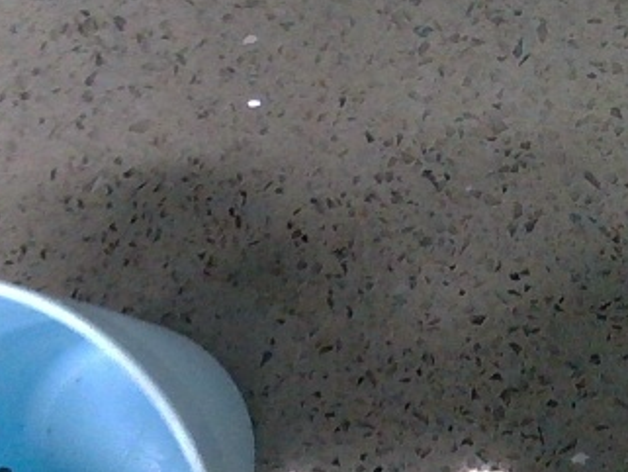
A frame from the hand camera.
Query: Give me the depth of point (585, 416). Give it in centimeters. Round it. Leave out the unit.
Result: 17
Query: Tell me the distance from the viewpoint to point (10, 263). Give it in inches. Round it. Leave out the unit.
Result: 7
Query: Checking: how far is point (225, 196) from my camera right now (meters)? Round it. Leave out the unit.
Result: 0.18
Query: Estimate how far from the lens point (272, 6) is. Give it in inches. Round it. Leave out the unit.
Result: 7
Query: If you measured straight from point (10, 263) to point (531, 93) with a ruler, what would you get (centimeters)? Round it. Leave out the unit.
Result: 12
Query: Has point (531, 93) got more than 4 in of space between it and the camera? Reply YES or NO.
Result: YES.
